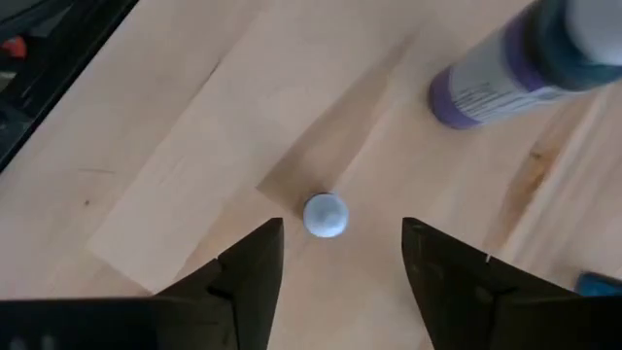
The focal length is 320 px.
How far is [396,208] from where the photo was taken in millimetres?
163

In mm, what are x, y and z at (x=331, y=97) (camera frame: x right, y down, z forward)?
(10, -41, 162)

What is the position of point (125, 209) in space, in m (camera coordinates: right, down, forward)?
(-0.090, 0.016, 0.151)

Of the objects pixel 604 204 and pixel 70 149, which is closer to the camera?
pixel 70 149

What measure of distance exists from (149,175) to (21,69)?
7.5cm

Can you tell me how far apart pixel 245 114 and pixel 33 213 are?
0.11 metres

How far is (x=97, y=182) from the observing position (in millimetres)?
150

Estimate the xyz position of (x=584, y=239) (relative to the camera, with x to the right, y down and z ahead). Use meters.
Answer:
(0.151, 0.035, 0.173)

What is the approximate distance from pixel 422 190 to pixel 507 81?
0.07 metres

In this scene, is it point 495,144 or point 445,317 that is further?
point 495,144

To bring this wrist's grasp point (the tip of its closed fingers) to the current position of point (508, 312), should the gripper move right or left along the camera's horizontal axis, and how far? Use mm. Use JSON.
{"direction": "right", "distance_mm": 24}

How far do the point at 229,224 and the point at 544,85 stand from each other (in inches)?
5.48

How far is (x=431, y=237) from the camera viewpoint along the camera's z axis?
86 mm

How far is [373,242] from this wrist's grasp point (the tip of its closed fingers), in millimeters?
59

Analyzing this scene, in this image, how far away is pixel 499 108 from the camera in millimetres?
128

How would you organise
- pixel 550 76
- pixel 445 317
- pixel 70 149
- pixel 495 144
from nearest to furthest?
pixel 445 317 < pixel 550 76 < pixel 70 149 < pixel 495 144

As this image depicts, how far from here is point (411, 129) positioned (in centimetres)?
16.6

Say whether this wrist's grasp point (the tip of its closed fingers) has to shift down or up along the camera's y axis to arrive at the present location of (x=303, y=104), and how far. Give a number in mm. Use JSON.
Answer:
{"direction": "up", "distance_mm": 55}

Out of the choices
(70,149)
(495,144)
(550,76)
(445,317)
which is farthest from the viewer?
(495,144)

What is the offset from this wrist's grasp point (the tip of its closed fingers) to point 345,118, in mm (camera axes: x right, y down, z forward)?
(6, -49, 54)

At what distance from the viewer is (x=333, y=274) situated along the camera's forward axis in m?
0.16

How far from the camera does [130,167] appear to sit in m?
0.15

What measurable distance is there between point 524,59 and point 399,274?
110 millimetres

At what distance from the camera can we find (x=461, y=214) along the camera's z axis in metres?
0.17

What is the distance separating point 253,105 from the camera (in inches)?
6.24

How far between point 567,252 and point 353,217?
0.399 feet
